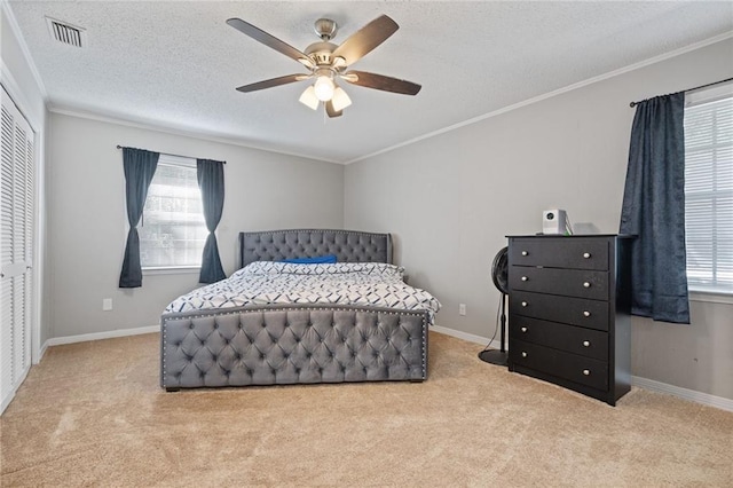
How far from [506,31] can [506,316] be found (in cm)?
261

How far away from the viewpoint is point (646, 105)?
278 centimetres

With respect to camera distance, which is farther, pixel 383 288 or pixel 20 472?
pixel 383 288

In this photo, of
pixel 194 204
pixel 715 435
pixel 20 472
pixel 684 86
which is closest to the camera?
pixel 20 472

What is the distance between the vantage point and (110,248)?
14.0 ft

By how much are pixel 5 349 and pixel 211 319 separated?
1.34 meters

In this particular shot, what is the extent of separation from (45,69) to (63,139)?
1221 millimetres

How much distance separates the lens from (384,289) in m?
3.22

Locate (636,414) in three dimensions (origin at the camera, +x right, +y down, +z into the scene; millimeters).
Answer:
(1813, 1143, 2420)

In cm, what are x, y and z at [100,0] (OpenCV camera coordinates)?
(-159, -145, 215)

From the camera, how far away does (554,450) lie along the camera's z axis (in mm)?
1998

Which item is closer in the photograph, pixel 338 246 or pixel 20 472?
pixel 20 472

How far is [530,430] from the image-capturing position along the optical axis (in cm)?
221

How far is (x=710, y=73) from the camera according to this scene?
8.39ft

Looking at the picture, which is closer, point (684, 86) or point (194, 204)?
point (684, 86)

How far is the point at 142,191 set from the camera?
4.39 meters

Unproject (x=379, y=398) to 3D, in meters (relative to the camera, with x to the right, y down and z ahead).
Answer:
(0.10, 1.14, 2.65)

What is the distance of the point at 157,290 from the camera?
4574mm

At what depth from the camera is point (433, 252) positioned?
4730 millimetres

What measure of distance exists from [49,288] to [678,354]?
5903 millimetres

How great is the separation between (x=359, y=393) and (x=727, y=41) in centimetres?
360

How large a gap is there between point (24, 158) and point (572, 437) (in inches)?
176

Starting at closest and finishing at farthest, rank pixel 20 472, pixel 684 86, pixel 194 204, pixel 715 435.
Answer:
1. pixel 20 472
2. pixel 715 435
3. pixel 684 86
4. pixel 194 204
